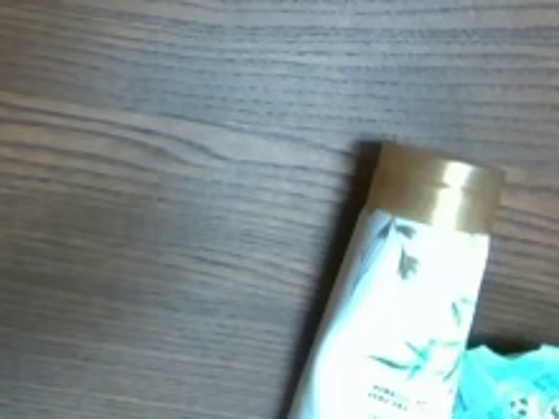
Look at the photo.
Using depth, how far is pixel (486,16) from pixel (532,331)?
I'd say 137 millimeters.
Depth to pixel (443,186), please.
The camera is 320 millimeters from pixel (443,186).
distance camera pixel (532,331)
Around 379 millimeters.
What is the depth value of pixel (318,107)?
Roughly 348 millimeters.
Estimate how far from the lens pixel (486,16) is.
It's 358 millimeters away.
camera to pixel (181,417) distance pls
Maybe 352 millimeters.
